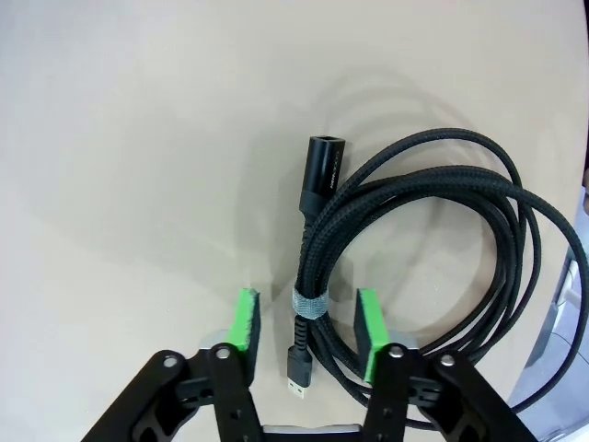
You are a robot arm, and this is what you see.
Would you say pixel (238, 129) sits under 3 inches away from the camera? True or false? False
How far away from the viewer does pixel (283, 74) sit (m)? Around 0.124 metres.
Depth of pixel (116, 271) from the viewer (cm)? 15.0 centimetres from the camera.
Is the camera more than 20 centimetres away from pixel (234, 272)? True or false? False
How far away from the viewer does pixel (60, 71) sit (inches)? 4.6 inches from the camera.
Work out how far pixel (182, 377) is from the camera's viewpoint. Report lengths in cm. Its depth is about 9.3 centimetres.
